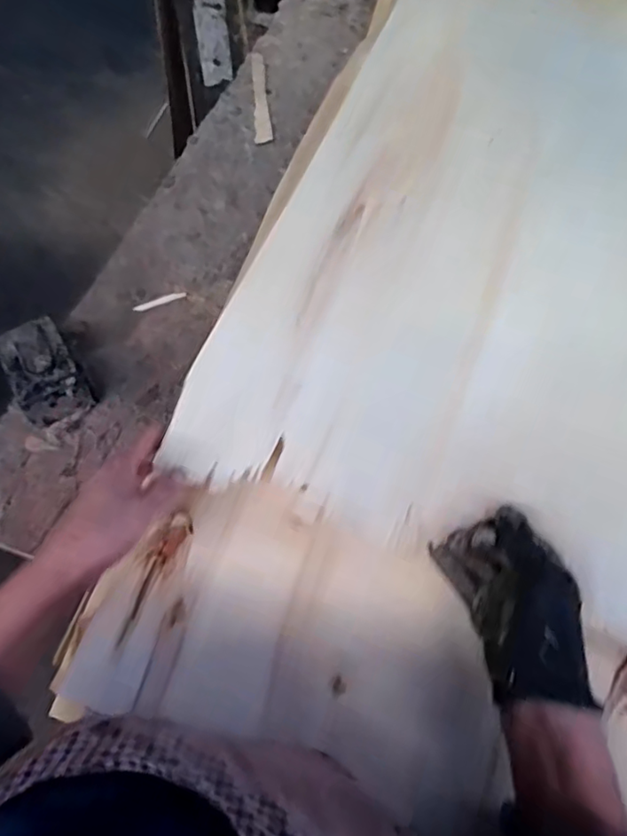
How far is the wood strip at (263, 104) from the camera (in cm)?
101.6
